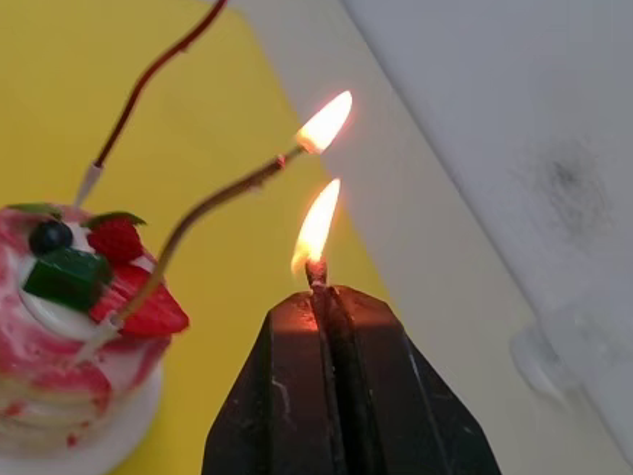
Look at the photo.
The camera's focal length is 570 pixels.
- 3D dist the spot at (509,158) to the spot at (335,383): 683 millimeters
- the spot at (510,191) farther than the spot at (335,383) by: 629 millimeters
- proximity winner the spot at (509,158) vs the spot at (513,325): The spot at (513,325)
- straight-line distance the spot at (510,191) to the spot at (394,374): 678 millimeters
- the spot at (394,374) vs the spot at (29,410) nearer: The spot at (394,374)
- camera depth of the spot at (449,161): 764 millimeters
